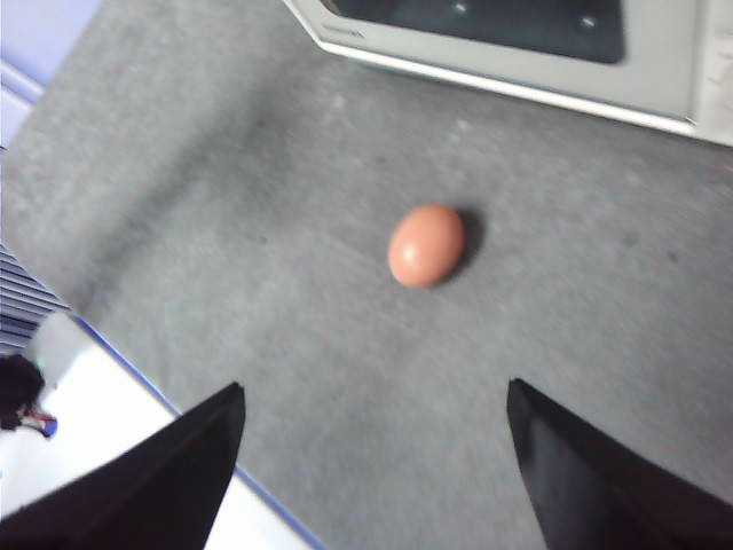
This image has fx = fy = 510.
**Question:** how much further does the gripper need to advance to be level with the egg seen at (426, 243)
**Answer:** 0.209 metres

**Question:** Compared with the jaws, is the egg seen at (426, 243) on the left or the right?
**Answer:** Right

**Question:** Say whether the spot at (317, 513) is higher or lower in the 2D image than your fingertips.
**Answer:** Lower

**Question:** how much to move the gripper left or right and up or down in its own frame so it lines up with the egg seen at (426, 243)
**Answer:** 0.032 metres to the right, 0.029 metres down

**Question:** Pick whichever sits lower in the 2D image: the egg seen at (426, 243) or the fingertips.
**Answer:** The fingertips

